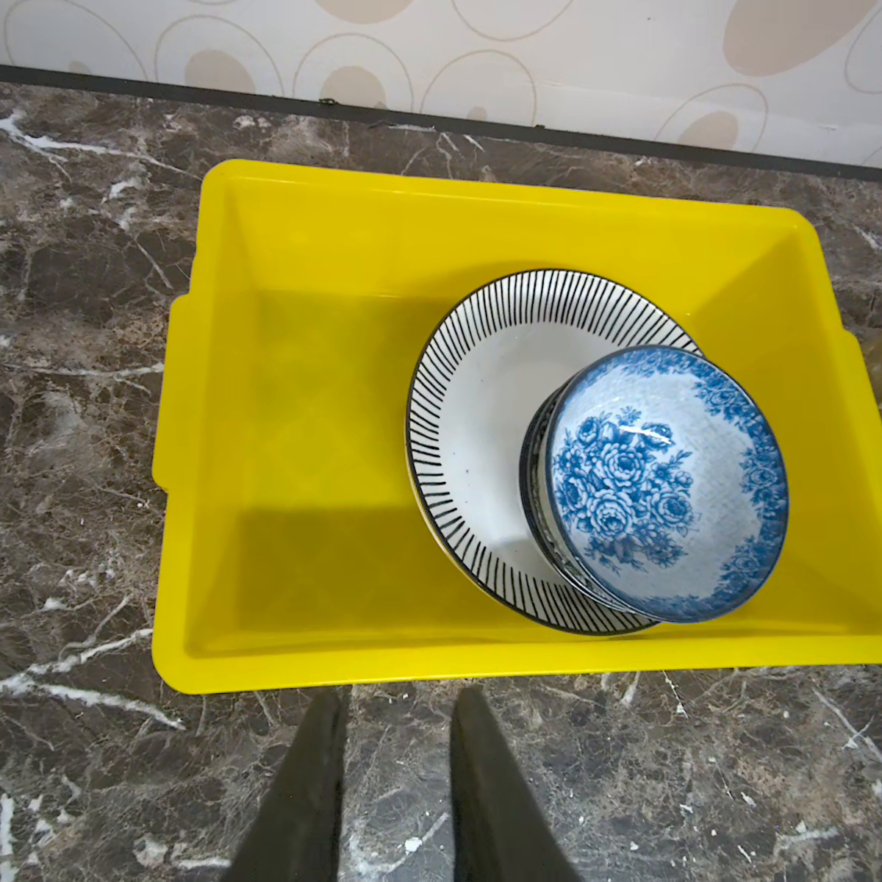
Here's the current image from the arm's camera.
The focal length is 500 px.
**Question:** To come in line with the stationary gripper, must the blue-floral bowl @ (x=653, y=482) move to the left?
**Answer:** Yep

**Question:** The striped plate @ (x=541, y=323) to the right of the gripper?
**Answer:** Yep

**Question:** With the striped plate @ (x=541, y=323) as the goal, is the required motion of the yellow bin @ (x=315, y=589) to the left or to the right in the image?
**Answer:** Right

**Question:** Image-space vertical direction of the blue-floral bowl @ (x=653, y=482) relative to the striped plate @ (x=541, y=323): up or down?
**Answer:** Down

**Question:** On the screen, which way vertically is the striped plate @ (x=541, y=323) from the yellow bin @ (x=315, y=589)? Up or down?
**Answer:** Up

